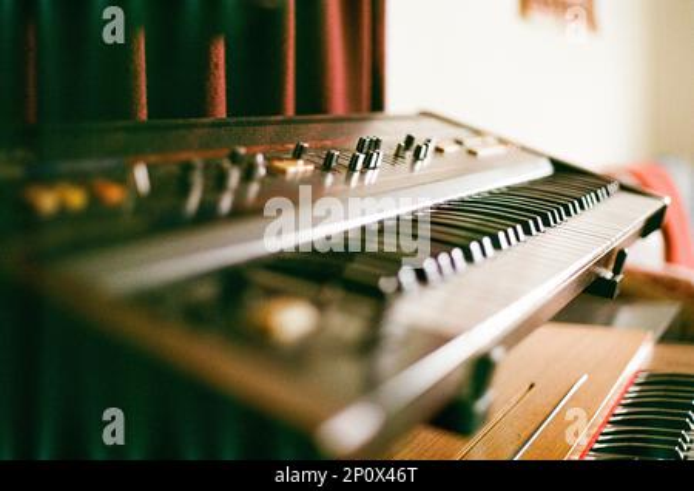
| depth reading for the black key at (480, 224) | 35.5 in |
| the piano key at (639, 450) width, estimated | 0.4 in |
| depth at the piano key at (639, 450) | 39.9 in |
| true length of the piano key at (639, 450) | 3.3 in |
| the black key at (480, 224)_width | 0.4 in |
